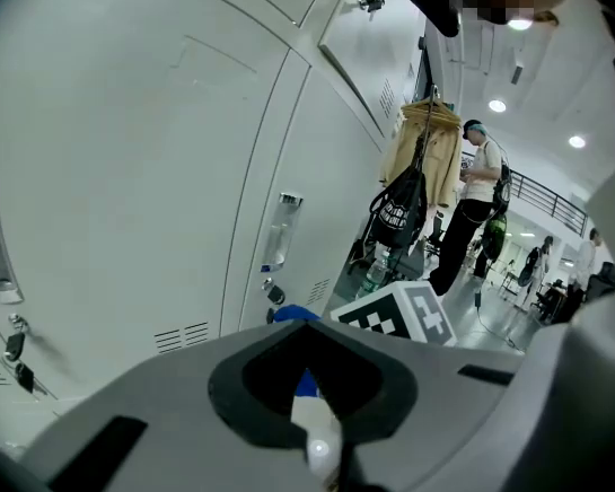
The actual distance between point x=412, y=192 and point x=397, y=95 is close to 659 mm.
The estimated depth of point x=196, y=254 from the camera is 144 mm.
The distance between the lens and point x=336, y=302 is 995 mm.
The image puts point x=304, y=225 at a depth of 243 mm.
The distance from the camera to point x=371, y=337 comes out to 81 mm.
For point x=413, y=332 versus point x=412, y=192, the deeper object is point x=412, y=192.
